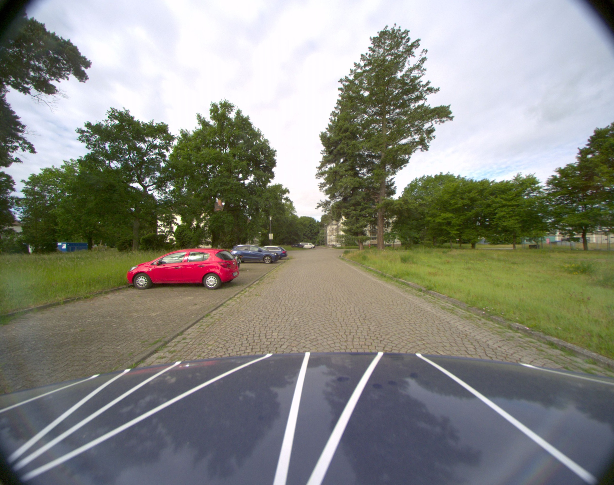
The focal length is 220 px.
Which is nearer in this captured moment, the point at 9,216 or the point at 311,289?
the point at 311,289

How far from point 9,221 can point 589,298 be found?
203ft

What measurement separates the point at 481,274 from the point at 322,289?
791 cm

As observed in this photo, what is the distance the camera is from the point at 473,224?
1359 inches

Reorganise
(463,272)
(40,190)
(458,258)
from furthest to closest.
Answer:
1. (40,190)
2. (458,258)
3. (463,272)

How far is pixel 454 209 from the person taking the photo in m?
36.1

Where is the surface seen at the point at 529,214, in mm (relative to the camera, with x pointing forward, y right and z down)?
(26869, 27603, -3824)

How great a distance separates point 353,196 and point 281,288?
80.6ft

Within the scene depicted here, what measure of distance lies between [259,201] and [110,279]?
30.0 meters

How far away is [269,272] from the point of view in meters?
12.9

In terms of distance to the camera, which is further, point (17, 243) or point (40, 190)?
point (40, 190)

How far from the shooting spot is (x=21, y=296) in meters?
5.66

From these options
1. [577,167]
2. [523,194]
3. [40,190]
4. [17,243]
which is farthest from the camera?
[40,190]

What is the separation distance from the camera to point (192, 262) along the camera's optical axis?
7.99m

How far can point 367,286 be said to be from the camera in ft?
27.4

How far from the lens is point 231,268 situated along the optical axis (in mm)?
8329

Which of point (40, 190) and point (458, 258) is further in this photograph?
point (40, 190)

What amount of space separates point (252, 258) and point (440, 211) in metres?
32.2

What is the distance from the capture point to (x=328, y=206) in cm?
3444

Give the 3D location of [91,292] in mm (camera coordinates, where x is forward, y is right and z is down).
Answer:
(7005, -7034, 1540)

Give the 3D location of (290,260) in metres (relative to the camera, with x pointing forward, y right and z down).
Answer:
(23.21, -1.89, 1.66)

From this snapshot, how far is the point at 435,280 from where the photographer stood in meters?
8.42

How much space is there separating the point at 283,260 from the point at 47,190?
4371cm
